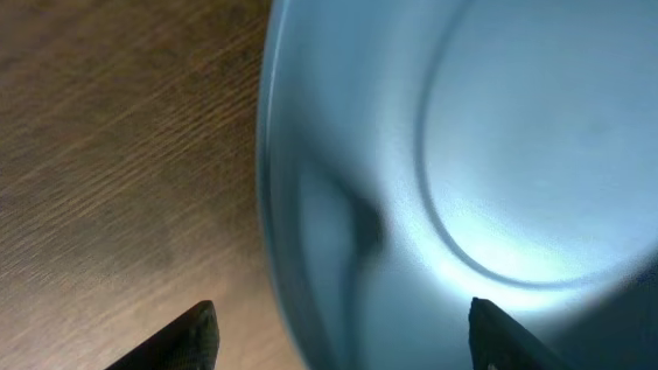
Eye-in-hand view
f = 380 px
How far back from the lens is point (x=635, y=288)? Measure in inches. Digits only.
5.4
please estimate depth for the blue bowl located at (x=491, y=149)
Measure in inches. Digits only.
4.4
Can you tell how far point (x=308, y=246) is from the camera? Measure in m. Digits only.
0.113
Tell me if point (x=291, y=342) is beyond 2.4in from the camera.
Yep
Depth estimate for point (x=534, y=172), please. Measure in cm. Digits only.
11.7
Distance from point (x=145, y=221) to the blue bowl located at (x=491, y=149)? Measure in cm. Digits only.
10.2
